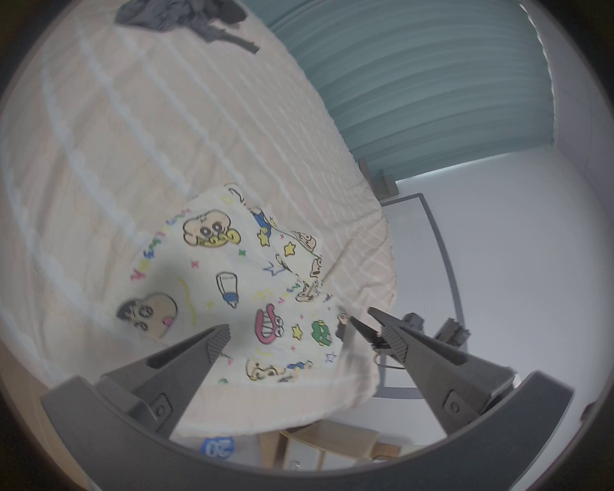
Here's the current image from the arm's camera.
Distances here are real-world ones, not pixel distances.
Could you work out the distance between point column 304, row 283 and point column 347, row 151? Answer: 111 centimeters.
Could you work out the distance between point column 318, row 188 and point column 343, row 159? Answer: 55 centimeters.
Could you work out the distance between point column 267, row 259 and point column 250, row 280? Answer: 3 centimeters.
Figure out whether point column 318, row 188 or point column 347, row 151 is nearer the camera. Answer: Point column 318, row 188.
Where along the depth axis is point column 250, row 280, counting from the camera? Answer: 17 centimeters.
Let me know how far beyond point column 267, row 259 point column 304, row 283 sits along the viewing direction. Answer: 5 centimeters.
